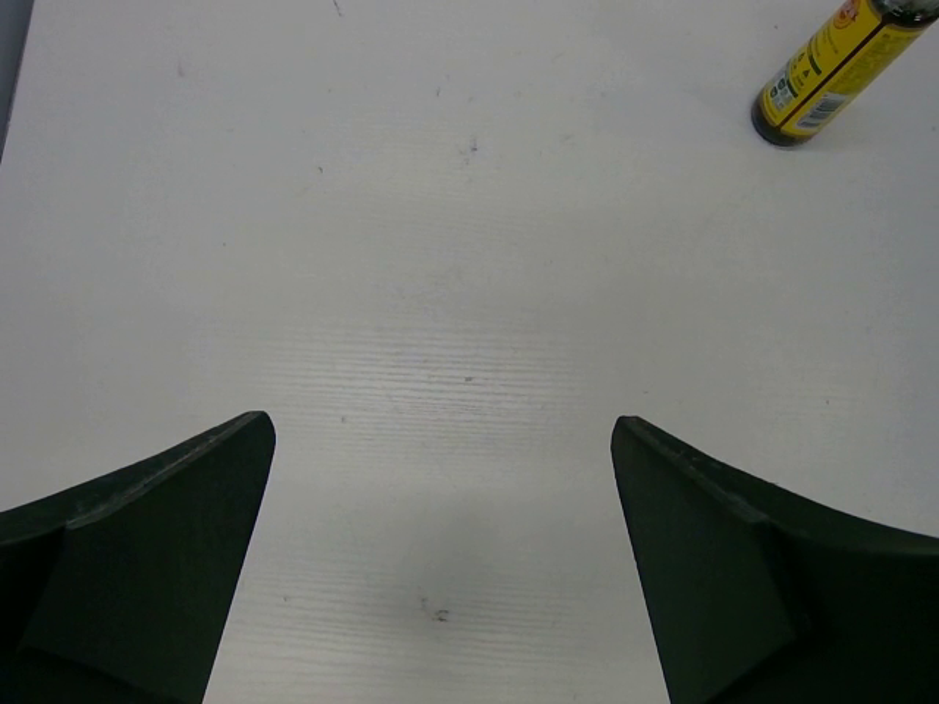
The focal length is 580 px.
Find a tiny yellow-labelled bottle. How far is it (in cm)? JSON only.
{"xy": [869, 33], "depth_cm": 27.3}
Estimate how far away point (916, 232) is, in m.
0.354
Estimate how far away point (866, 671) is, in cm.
6.1
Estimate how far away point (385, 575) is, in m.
0.308
